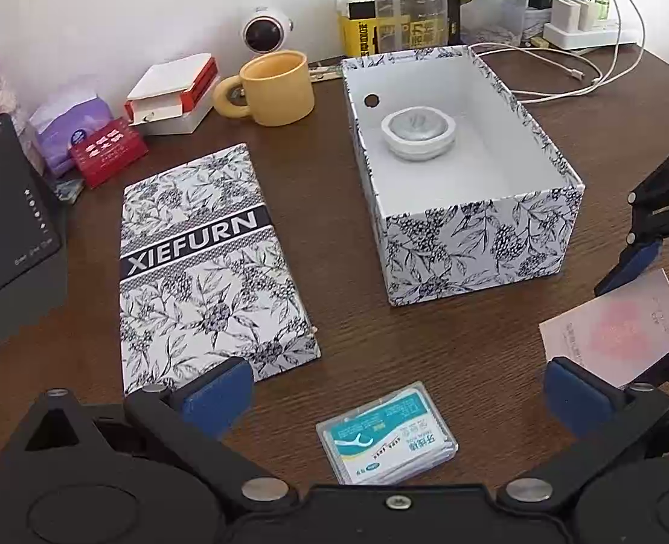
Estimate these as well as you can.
<question>Estimate how far from the lens the spot at 57,164 is. A rough figure will do. Write numbers in words.</question>
<answer>Sixty-two centimetres</answer>
<question>So which is further, the spot at 226,345 or the spot at 331,59?</question>
<answer>The spot at 331,59</answer>
<question>So how far away from us is the spot at 122,178 in this picture? A rough figure will do. Write numbers in words.</question>
<answer>Fifty-nine centimetres</answer>
<question>depth of the spot at 582,122 relative to the spot at 620,305, how much more
A rough figure will do. Write numbers in words.</question>
<answer>Twenty-eight centimetres</answer>
<question>Tell me the distance from the viewpoint to the spot at 171,238. A rough figure will do. Write numbers in words.</question>
<answer>Forty-three centimetres</answer>
<question>Straight-line distance, the spot at 171,238 to the spot at 57,164? A rough figure will do. Write numbers in words.</question>
<answer>Thirty-seven centimetres</answer>
<question>How far does the spot at 122,178 sit from the spot at 620,305? A rough figure will do. Write numbers in words.</question>
<answer>Sixty-two centimetres</answer>
